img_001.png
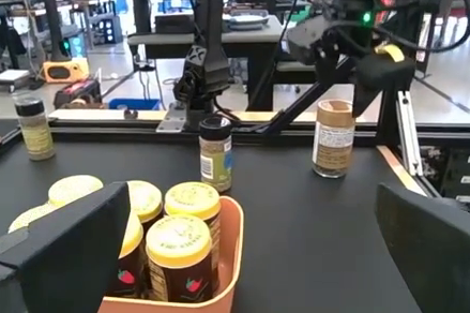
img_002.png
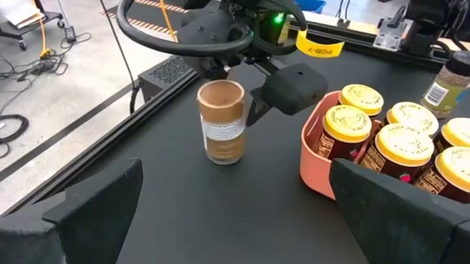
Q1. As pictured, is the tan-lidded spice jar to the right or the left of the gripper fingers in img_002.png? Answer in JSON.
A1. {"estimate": "right"}

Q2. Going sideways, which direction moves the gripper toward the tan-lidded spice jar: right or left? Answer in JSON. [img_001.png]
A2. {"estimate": "left"}

